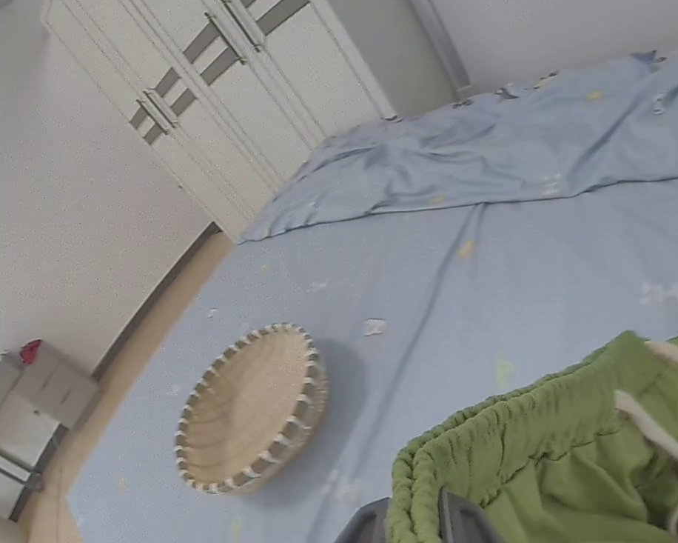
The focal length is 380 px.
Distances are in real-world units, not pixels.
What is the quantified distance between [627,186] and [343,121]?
1.106m

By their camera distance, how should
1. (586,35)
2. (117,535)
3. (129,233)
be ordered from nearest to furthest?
(117,535) → (586,35) → (129,233)

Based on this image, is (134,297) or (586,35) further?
(134,297)

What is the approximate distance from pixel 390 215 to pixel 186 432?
1.854ft

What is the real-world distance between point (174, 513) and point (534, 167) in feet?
2.719

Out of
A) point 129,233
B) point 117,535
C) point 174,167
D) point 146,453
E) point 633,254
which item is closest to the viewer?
point 633,254

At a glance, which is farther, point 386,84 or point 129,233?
point 129,233

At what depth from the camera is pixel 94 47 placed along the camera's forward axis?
167.9cm

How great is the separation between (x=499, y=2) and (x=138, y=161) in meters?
3.153

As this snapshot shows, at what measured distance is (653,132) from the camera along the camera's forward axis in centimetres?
44.2

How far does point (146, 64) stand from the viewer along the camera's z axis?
1639 millimetres

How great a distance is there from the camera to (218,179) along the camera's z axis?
6.771ft

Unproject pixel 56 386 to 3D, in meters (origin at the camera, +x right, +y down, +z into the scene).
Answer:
(-2.104, 0.777, 2.467)

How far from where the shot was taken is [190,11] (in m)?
1.310

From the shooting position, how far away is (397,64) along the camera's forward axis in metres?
1.281

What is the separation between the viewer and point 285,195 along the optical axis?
4.021 ft

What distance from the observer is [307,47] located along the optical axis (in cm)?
122.6

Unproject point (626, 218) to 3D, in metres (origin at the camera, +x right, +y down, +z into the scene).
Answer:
(0.382, -0.081, 0.427)

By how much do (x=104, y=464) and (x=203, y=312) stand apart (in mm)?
471

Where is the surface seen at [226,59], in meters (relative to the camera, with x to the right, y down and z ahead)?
(-0.461, -0.826, 1.419)

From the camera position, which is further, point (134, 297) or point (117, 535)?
point (134, 297)

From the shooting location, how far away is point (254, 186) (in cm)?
196.0

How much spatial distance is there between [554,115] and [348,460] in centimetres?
66.8
